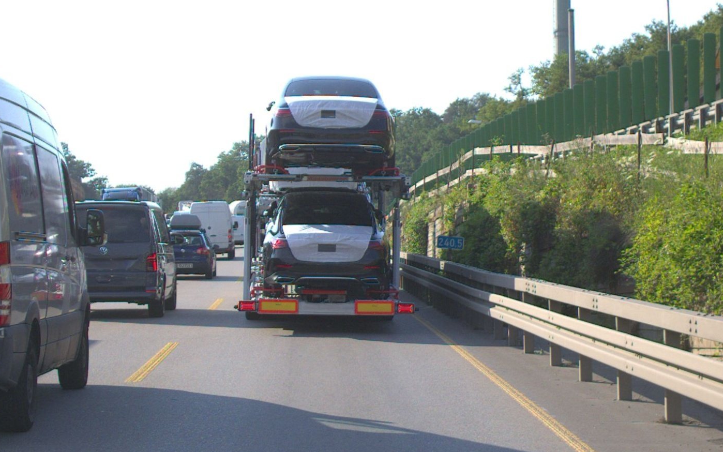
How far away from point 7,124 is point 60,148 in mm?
2430

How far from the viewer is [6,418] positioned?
39.3ft

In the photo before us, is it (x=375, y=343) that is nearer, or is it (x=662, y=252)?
(x=662, y=252)

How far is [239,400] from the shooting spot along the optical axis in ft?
52.1

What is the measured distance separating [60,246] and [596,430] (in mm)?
4424

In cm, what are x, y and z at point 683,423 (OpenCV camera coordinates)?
(254, 155, 1401)

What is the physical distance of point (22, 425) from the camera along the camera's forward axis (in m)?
12.0

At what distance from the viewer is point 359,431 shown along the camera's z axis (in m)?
13.5

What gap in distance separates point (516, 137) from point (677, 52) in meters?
10.8

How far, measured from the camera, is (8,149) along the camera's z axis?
11.9 meters

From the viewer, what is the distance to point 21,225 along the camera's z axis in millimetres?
11979

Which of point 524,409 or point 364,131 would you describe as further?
point 364,131

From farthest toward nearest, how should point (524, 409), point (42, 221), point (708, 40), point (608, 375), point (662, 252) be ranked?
1. point (708, 40)
2. point (662, 252)
3. point (608, 375)
4. point (524, 409)
5. point (42, 221)

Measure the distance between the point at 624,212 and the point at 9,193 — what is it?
1401 cm

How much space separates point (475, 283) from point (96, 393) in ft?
47.1

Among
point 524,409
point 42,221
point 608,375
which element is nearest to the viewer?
point 42,221

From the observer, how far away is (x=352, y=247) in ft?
81.1

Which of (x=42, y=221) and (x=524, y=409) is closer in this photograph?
(x=42, y=221)

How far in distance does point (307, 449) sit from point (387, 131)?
12.7 metres

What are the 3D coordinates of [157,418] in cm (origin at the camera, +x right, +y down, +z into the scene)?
(-164, 154, 1423)

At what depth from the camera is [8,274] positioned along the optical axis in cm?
1148

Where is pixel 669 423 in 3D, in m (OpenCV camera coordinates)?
(2.49, 1.59, 14.36)

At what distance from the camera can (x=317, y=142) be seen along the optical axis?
24.6 m
